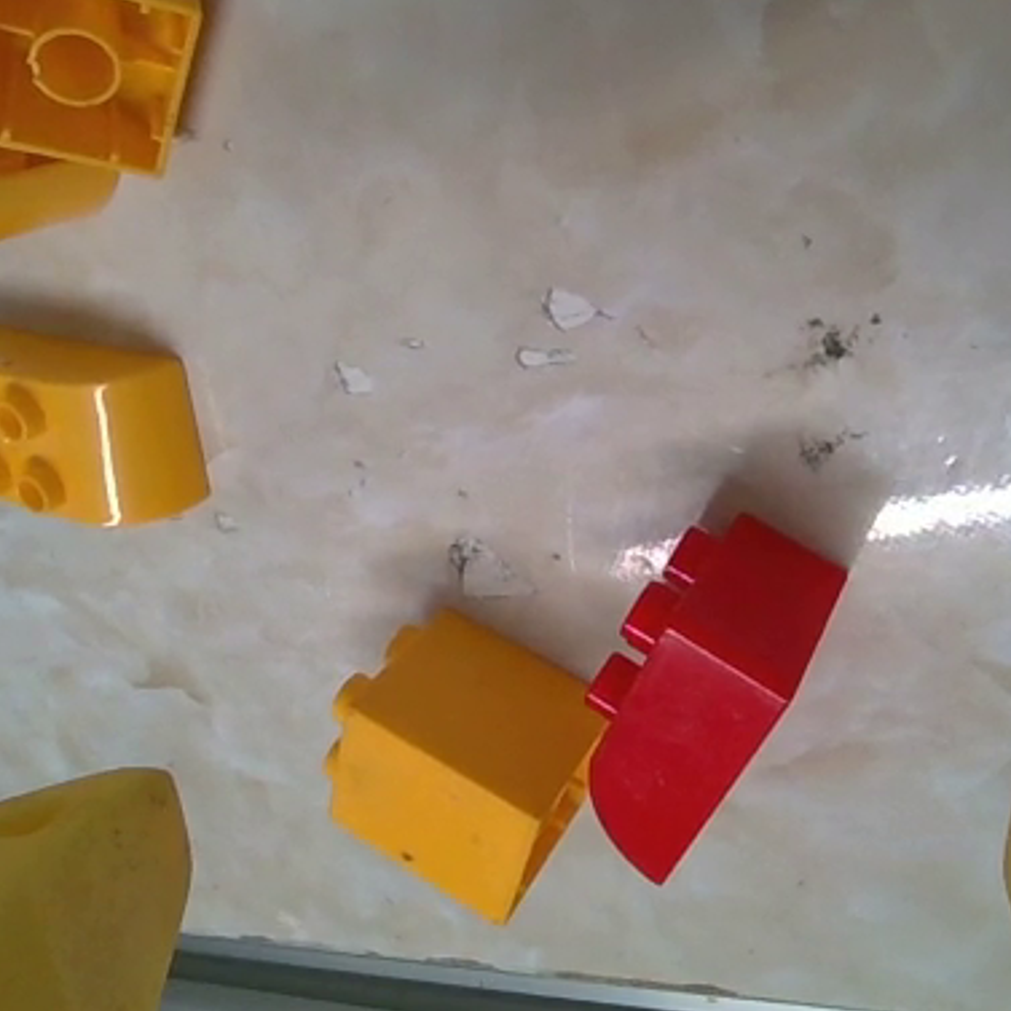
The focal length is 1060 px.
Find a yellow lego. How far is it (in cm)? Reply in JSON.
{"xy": [457, 757], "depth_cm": 17.5}
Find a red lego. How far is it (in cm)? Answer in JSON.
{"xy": [711, 695], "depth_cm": 14.2}
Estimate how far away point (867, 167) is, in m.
0.136
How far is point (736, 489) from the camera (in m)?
0.164
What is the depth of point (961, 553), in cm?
15.2
